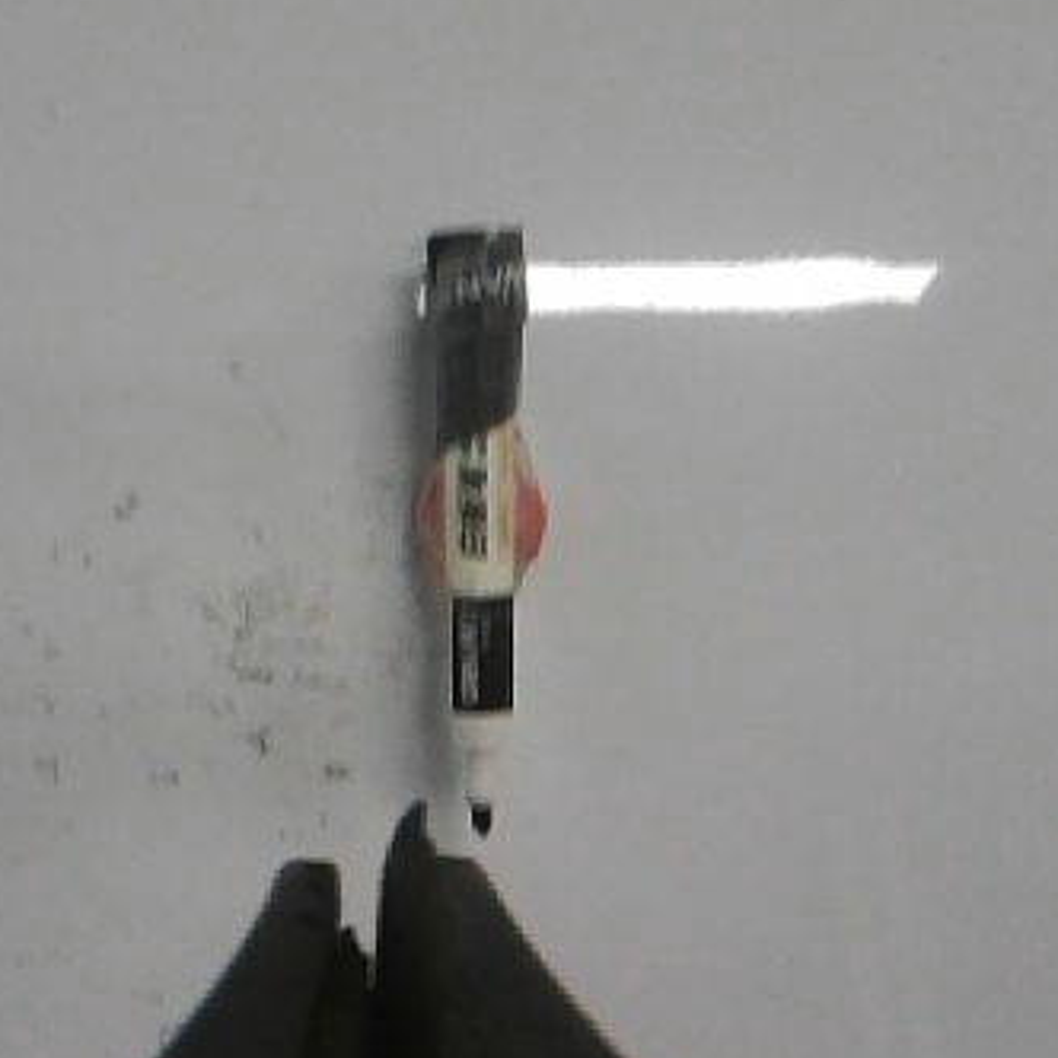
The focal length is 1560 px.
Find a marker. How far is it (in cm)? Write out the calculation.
Pixel: (482, 514)
Endpoints: (481, 231), (481, 833)
Size in the image = 833 − 231 = 602 px
Actual size ≈ 13.9 cm
Depth = focal length × actual size ÷ size in the image = 1560 × 13.9 ÷ 602 = 36.0 cm
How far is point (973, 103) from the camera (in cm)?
35.4
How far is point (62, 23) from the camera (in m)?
0.34
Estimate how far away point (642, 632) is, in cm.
37.3
